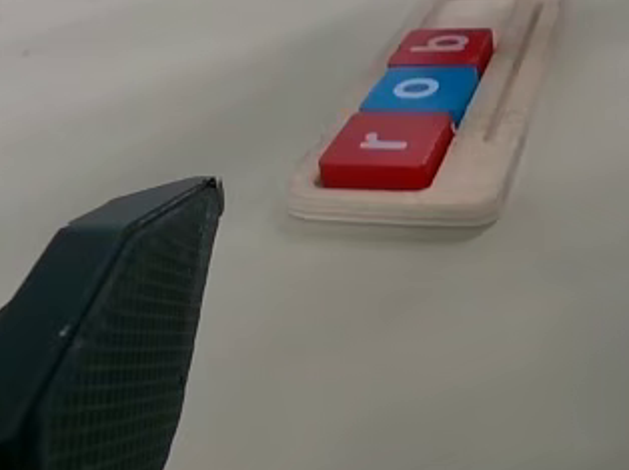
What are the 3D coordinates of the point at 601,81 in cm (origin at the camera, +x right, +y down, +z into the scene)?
(9.1, -4.9, 23.6)

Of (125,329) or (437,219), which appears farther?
(437,219)

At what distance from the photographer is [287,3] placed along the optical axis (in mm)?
358

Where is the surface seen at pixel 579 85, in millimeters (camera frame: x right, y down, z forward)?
(83, -47, 237)

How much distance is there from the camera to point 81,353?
0.07 metres

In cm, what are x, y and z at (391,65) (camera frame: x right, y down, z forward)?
(2.5, -5.5, 24.9)

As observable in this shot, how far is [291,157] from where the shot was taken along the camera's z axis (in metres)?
0.24

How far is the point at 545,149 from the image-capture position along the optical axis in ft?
0.69

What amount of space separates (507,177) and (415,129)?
1.21 inches

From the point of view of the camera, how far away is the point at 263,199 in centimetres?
22.4

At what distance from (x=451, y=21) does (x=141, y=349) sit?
0.768 feet

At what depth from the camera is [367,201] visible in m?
0.20

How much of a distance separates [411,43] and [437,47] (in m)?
0.01

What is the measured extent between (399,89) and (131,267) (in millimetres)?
169

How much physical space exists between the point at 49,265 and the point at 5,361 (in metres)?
0.01

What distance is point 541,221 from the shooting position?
7.28 inches

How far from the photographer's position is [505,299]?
0.17 meters

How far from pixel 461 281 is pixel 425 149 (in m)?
0.04

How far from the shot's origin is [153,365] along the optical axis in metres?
0.08
